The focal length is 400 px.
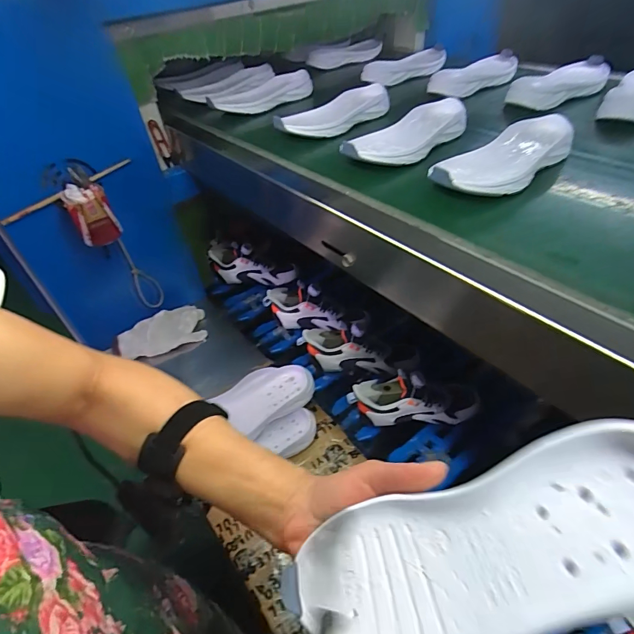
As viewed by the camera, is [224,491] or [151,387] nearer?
[224,491]

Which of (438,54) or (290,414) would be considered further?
(438,54)

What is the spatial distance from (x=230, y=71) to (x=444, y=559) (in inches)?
39.31

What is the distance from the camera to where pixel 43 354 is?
0.958ft

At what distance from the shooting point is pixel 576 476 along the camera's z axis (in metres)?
0.206

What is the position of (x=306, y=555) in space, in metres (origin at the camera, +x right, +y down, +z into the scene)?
(-0.007, 0.154, 0.260)

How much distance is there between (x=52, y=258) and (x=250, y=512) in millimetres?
706

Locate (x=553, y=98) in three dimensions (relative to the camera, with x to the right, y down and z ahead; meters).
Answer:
(0.377, -0.348, 0.642)

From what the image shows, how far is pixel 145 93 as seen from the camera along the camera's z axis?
0.716m

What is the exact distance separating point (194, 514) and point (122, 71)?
735 mm

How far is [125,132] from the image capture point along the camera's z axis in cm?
75.7

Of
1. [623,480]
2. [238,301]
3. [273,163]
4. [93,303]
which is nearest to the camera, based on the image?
[623,480]

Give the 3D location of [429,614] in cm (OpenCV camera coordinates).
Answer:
(6.1, 16.2, 21.9)

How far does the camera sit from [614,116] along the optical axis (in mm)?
575

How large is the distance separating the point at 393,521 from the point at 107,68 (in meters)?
0.810

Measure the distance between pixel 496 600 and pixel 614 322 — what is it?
223 mm

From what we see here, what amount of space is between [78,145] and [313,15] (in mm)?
556

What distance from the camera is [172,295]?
1000 millimetres

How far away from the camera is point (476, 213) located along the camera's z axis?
0.460 m

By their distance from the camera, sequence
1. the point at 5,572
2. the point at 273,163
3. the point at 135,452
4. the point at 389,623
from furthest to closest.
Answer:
the point at 273,163 > the point at 135,452 > the point at 389,623 > the point at 5,572

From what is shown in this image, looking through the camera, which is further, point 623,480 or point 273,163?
point 273,163

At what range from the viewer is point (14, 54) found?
27.65 inches

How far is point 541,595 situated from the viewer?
7.56 inches
